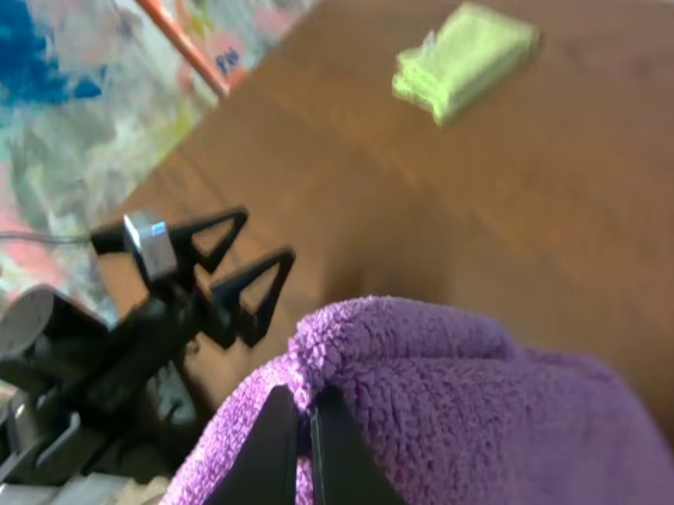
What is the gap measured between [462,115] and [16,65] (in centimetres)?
77.4

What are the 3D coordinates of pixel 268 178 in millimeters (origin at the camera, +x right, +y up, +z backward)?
(-109, 117, -720)

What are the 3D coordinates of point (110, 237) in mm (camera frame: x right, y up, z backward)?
(-180, 12, -347)

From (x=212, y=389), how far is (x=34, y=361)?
0.30 m

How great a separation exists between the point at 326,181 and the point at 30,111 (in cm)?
61.6

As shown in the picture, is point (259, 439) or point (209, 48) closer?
point (259, 439)

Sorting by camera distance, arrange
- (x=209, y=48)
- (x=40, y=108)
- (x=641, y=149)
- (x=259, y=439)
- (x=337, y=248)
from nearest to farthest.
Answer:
1. (x=259, y=439)
2. (x=641, y=149)
3. (x=337, y=248)
4. (x=40, y=108)
5. (x=209, y=48)

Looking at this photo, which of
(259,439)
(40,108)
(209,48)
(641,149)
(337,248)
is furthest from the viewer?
(209,48)

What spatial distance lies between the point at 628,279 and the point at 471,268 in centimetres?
13.8

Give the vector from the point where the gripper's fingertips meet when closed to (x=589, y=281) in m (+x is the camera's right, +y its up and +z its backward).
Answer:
(0.242, 0.008, -0.349)

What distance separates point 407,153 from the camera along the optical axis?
0.62 meters

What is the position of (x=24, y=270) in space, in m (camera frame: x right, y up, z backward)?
(-0.704, -0.040, -0.964)

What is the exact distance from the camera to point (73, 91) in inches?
33.23

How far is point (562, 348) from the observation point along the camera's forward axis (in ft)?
1.40

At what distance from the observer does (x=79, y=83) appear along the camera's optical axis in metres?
0.84

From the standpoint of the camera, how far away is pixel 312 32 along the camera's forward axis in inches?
34.07

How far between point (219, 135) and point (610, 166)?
2.062ft

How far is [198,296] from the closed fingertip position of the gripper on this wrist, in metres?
0.29

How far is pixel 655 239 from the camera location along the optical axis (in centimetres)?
43.7

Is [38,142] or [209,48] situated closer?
[38,142]

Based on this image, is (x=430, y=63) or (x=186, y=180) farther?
(x=186, y=180)

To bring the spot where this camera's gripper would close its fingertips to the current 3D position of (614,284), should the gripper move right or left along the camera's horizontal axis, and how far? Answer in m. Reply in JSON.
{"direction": "right", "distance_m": 0.258}

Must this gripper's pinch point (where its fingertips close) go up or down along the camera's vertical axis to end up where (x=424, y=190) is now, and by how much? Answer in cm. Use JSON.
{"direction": "up", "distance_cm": 11.2}

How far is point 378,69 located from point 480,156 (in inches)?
10.35

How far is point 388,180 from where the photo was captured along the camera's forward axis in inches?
23.99

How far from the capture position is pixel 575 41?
58.4 cm

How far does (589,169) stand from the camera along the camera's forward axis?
19.56 inches
